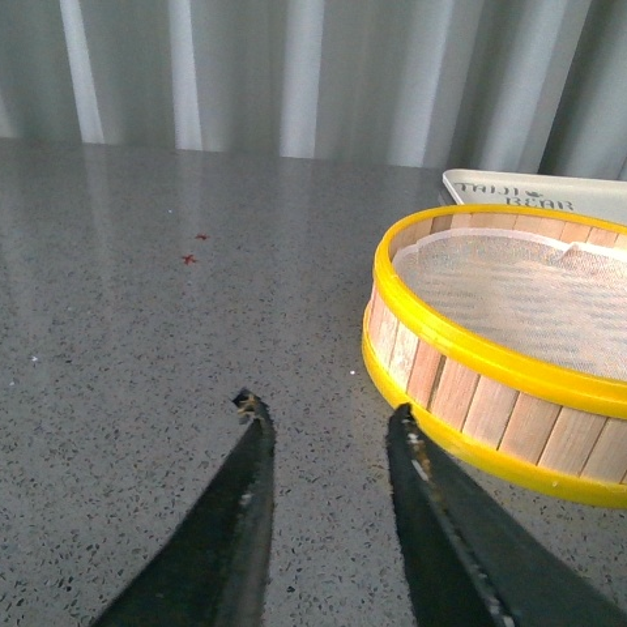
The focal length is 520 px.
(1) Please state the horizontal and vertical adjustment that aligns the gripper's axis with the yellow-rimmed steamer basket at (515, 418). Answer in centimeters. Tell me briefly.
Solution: Shift 10 cm right and 8 cm down.
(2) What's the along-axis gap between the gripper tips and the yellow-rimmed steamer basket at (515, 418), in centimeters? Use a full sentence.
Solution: Depth-wise, along the approach, the yellow-rimmed steamer basket at (515, 418) lies in front of the fingers by 10 cm.
